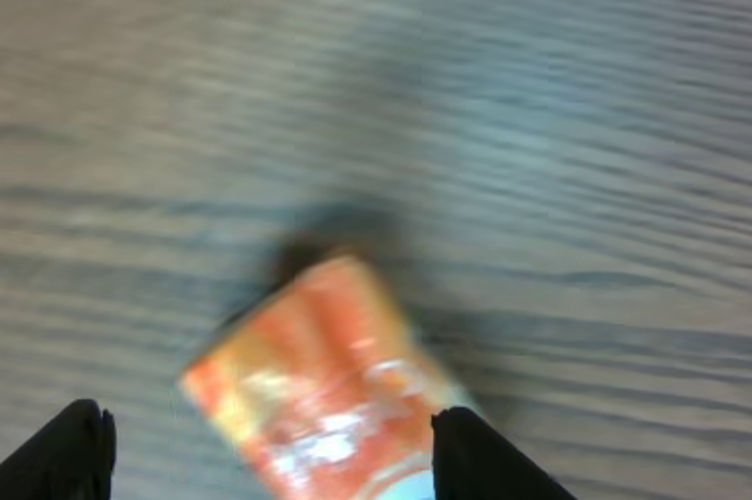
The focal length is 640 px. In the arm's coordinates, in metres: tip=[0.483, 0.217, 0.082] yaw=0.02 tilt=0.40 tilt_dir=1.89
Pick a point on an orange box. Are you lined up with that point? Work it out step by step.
Orange box: pixel (319, 386)
Spot straight below the gripper: (316, 347)
Error right in the image ≈ 0.001 m
Error up in the image ≈ -0.008 m
Image right, in the arm's axes = (cos(yaw), sin(yaw)) = (cos(0.02), sin(0.02)) = (1.000, 0.020)
Image up, in the arm's axes = (-sin(yaw), cos(yaw)) = (-0.020, 1.000)
Move = error right × image right + error up × image up = 0.001 × (1.000, 0.020) + (-0.008) × (-0.020, 1.000) = (0.001, -0.008) m
New position = tip + move = (0.483, 0.217) + (0.001, -0.008) = (0.484, 0.209) m
Length of the move = √(0.001² + (-0.008)²) = 0.008 m
Lined up (within 0.02 m)? 0.008 < 0.02, so yes
